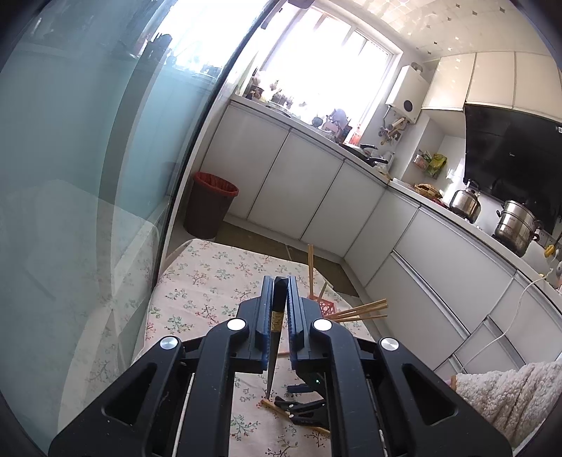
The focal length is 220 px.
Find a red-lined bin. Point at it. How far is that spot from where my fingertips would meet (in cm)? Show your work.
Where the fingertips would meet: pixel (281, 287), depth ≈ 13.1 cm
Red-lined bin: pixel (210, 204), depth ≈ 103.8 cm
Ahead = object depth − fingertip depth = 103.8 − 13.1 = 90.7 cm
Right of the fingertips ≈ -35.1 cm
Down from the fingertips ≈ -16.5 cm
Distance = √(ahead² + right² + down²) = √(90.7² + (-35.1)² + (-16.5)²) = 98.6 cm
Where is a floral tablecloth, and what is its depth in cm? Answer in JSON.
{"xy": [210, 281], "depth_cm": 51.2}
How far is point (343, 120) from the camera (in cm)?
151.7
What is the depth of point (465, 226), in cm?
74.8
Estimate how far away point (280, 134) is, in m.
1.194
